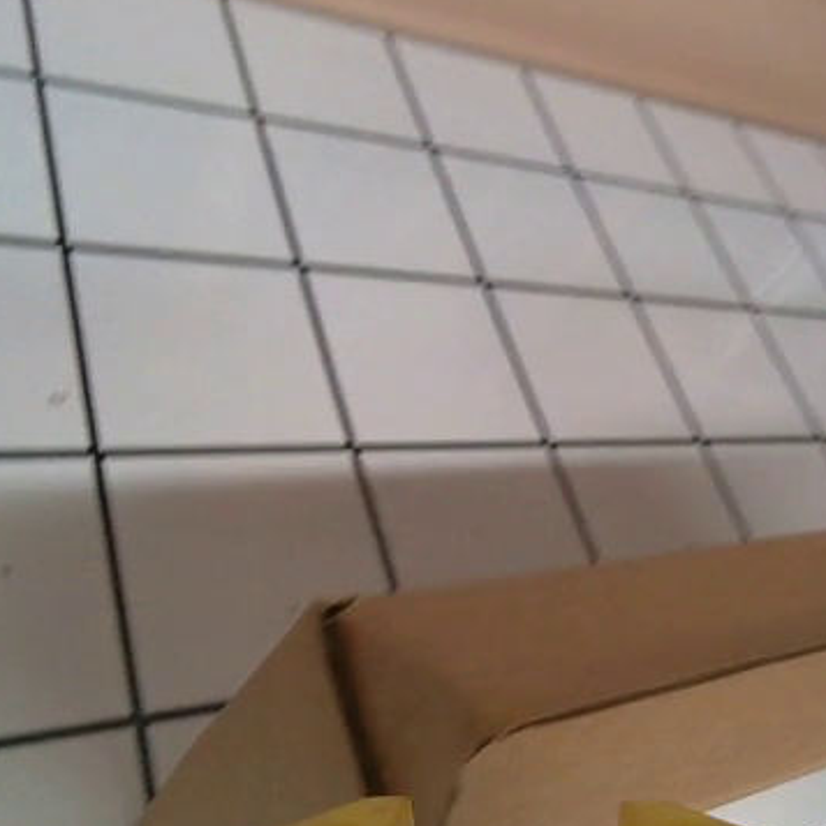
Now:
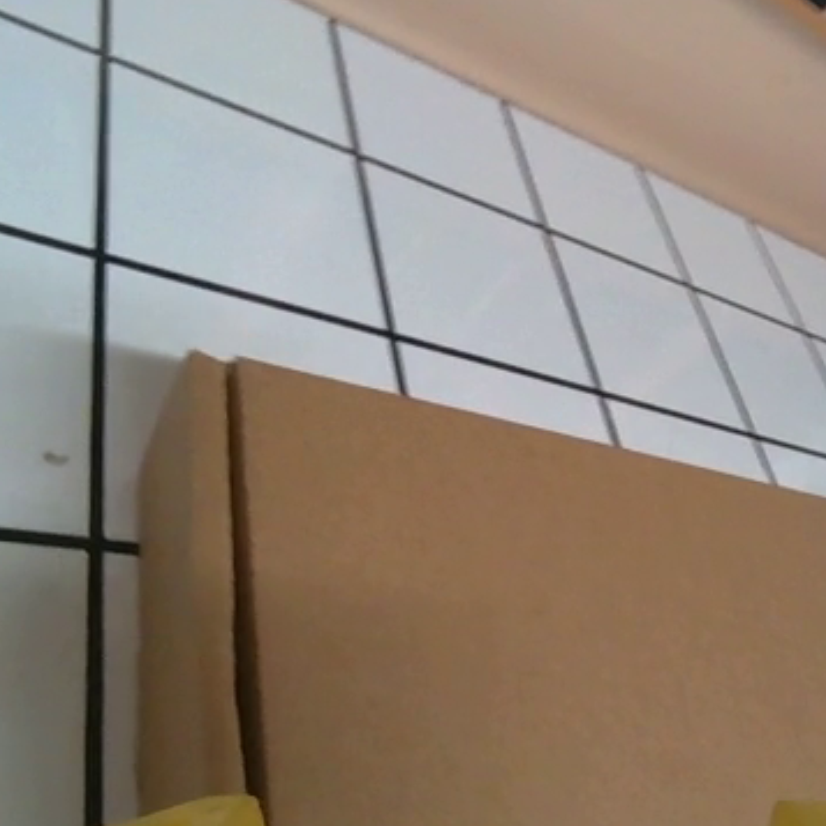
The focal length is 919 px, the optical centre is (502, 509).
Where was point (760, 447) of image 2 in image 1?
[640, 310]
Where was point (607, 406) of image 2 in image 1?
[493, 296]
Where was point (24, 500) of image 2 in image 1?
[40, 430]
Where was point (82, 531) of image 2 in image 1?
[82, 445]
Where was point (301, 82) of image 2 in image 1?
[201, 60]
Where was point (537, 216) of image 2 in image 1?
[422, 133]
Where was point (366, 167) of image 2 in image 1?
[265, 125]
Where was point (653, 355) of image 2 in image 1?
[535, 241]
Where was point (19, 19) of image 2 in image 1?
out of view
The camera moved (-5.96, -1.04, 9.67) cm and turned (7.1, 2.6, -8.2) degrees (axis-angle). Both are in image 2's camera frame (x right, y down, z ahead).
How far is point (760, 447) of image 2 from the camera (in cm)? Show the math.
Same point in image 1: (640, 310)
Lens distortion: small
Without the rotation = (640, 310) rotated by (-7.1, -2.6, 8.2) degrees = (614, 445)
Shift in x = 614 - 760 = -146 px
Pixels from centre = 614 - 502 = 112 px
Depth = (focal length × move right - pixels from centre × move ahead) / shift = (919 × (-5.96) - 112 × 9.67) / (-146) = (-5477.24 - 1083.04) / (-146) = -6560.28 / (-146) = 44.9 cm
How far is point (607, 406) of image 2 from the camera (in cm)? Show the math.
Same point in image 1: (493, 296)
Lens distortion: small
Without the rotation = (493, 296) rotated by (-7.1, -2.6, 8.2) degrees = (474, 411)
Shift in x = 474 - 607 = -133 px
Pixels from centre = 474 - 502 = -28 px
Depth = (focal length × move right - pixels from centre × move ahead) / shift = (919 × (-5.96) - (-28) × 9.67) / (-133) = (-5477.24 - (-270.76)) / (-133) = -5206.48 / (-133) = 39.1 cm
